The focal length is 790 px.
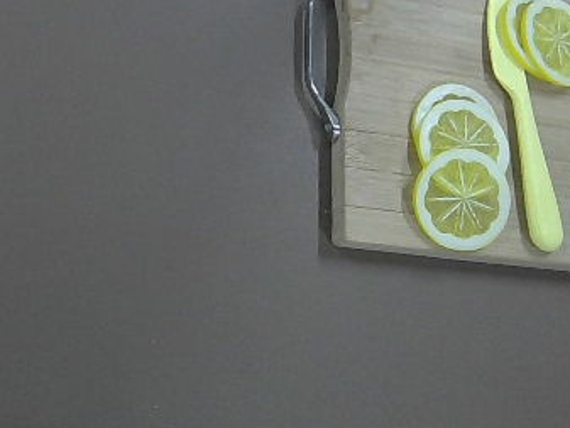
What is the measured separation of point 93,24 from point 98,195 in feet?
0.32

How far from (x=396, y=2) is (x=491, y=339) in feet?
0.68

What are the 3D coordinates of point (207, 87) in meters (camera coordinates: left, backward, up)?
(0.044, -0.442, 0.072)

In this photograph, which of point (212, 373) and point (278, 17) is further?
point (278, 17)

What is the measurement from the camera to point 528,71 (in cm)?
49.8

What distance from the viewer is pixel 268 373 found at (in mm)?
424

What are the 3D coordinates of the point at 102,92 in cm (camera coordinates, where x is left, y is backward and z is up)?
(9.9, -41.8, 6.6)

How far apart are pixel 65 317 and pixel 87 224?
4.9 centimetres

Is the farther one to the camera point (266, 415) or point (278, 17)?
point (278, 17)

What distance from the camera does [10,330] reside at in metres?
0.38

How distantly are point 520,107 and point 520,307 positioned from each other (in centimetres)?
11.9

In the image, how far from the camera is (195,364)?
0.41m

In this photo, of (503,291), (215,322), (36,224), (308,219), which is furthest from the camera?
(503,291)

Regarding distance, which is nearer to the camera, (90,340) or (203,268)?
(90,340)

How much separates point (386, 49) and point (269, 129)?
3.42 inches

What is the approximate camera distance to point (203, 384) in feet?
1.34

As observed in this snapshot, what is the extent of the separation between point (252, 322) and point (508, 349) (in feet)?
0.51

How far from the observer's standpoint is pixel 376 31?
0.47 meters

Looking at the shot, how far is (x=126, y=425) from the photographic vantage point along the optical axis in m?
0.39

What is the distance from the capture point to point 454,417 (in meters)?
0.46

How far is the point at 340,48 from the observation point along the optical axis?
1.548 ft

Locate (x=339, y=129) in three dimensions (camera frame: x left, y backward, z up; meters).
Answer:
(-0.031, -0.453, 0.048)

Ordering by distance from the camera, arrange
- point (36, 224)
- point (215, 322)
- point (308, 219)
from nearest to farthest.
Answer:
point (36, 224), point (215, 322), point (308, 219)
